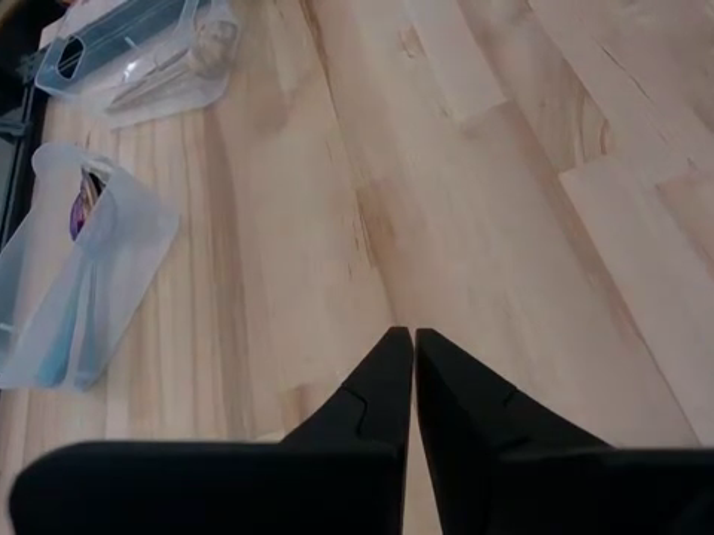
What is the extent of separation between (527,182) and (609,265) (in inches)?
3.20

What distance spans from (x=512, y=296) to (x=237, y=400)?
0.208 meters

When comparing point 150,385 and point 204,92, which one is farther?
point 204,92

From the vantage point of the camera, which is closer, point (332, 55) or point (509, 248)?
point (509, 248)

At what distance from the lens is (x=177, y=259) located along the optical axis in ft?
1.441

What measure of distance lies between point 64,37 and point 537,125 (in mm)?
702

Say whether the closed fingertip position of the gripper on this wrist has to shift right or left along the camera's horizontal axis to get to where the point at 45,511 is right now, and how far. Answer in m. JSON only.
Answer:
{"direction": "left", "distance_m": 0.037}

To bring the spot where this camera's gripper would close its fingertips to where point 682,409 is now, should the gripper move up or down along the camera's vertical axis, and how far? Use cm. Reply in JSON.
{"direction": "down", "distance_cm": 5.4}

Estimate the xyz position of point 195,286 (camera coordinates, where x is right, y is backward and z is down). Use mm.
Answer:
(-138, -416, 16)

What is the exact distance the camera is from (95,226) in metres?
0.469

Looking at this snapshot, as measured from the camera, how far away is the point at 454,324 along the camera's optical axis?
0.312m

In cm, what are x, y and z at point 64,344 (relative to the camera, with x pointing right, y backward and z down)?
(-24.1, -40.3, 6.3)

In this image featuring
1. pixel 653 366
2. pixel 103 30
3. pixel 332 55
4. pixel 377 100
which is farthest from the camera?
pixel 103 30

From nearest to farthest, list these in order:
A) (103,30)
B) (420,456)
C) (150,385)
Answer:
(420,456) < (150,385) < (103,30)

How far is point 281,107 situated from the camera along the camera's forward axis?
468 millimetres

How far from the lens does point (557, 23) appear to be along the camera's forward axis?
0.378 metres

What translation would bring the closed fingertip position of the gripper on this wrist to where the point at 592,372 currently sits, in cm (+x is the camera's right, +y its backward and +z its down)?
(12.0, -15.8, 4.0)

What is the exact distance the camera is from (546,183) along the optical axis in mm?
326

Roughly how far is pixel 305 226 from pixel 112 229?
0.220 metres

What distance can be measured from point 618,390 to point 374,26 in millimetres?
387

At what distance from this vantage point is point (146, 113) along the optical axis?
1.824 ft

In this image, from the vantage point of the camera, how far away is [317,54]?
0.481 m

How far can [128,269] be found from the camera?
45.8 centimetres

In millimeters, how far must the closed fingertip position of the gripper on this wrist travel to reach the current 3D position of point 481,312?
209

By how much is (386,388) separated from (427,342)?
0.025 m

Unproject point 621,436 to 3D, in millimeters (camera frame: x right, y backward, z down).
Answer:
(141, -249, 90)

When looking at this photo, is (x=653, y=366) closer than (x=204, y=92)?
Yes
